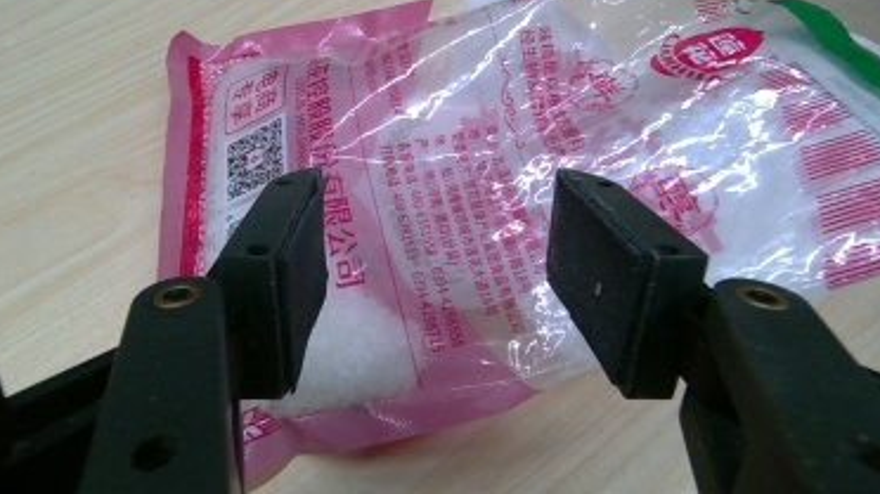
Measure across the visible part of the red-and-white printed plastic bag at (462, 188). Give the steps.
Actual size ≈ 19.3 cm
Opposite edges: (161, 272), (856, 80)
Apparent size = √((856 - 161)² + (272 - 80)²) = 721 px
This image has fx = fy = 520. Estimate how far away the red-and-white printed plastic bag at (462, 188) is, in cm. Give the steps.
Distance = focal length · actual size / apparent size = 520 · 19.3 / 721 = 13.9 cm
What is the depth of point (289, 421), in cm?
13.3
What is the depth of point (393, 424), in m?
0.13
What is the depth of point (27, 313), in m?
0.16
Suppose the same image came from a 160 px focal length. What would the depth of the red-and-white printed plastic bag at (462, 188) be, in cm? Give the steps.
Distance = focal length · actual size / apparent size = 160 · 19.3 / 721 = 4.3 cm
